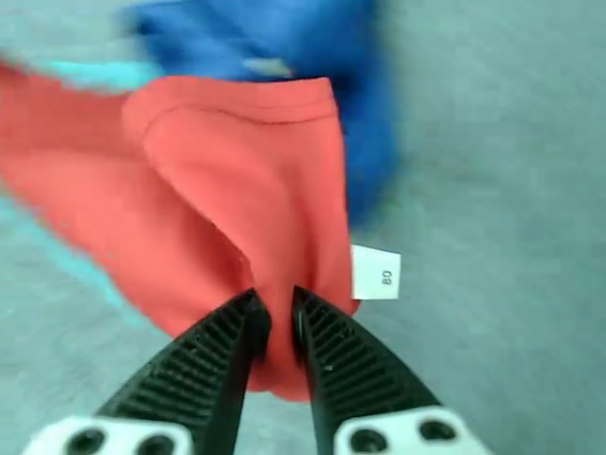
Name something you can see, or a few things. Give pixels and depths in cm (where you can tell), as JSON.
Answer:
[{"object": "small white tag", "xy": [376, 274], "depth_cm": 26.9}, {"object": "red shirt", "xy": [238, 198]}]

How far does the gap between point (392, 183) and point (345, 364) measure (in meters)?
0.18

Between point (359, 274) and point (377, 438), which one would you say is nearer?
point (377, 438)

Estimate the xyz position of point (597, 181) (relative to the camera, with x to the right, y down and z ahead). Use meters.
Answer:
(0.179, -0.024, 0.254)

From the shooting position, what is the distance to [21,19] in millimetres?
283

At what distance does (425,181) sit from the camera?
26.2cm

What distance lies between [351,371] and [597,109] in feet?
0.82

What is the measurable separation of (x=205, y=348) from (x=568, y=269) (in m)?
0.24

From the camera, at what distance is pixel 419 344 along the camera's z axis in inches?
10.63

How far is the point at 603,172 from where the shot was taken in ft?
0.83

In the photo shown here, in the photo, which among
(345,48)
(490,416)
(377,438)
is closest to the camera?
(377,438)

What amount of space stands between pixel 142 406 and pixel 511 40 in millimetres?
272

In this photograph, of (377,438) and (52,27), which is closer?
(377,438)

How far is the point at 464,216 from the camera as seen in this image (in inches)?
10.30

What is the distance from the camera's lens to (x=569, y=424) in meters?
0.27

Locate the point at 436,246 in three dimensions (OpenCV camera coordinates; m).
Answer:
(0.087, 0.015, 0.264)

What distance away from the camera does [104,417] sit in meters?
0.08

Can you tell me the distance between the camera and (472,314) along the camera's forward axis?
0.27 m
